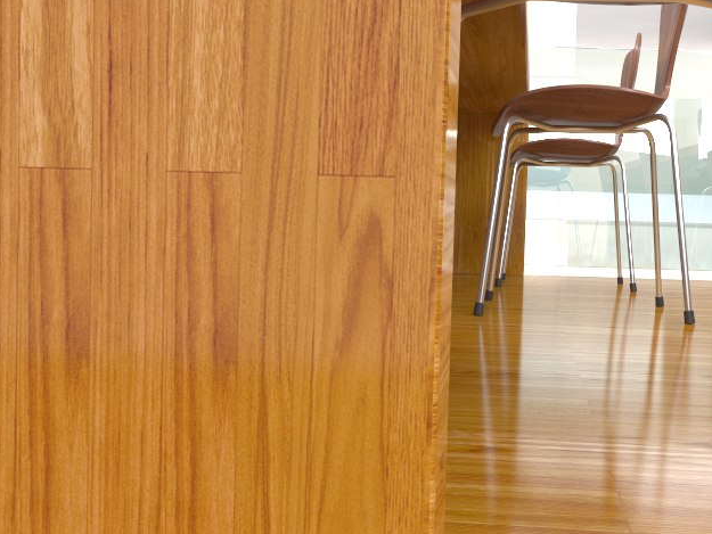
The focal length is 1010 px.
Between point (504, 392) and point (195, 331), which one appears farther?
point (504, 392)

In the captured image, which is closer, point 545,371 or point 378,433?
point 378,433

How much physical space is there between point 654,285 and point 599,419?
7.72 ft

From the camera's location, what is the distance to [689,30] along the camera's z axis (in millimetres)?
10414

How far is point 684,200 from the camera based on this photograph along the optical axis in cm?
347

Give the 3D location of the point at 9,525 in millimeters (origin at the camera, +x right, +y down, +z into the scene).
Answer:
(-112, 84, 336)

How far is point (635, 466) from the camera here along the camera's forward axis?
24.7 inches

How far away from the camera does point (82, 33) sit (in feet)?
1.07

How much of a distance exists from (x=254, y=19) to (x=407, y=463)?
0.48ft

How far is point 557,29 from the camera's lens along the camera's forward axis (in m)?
9.20

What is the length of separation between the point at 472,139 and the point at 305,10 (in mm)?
3148

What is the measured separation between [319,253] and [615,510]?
288mm

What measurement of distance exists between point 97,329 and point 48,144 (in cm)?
6

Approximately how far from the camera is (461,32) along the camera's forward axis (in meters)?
2.09

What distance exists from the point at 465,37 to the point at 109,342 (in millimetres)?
1902

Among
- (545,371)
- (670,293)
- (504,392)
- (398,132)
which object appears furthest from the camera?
(670,293)

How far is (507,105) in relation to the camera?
177 cm

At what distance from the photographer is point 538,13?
9.23 metres

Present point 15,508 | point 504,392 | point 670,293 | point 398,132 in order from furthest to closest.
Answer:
point 670,293 > point 504,392 > point 15,508 > point 398,132

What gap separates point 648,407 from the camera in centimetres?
85

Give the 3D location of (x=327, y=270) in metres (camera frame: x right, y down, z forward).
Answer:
(-0.01, 0.00, 0.31)

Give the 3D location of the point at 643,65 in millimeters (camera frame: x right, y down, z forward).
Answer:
(999, -703, 3465)

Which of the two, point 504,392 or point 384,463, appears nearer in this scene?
point 384,463
